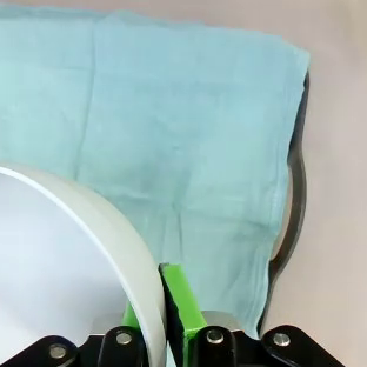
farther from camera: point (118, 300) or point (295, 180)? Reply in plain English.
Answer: Point (295, 180) sits farther back.
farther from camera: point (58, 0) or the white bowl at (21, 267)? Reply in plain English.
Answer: Point (58, 0) sits farther back.
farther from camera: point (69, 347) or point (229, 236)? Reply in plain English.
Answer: Point (229, 236) sits farther back.
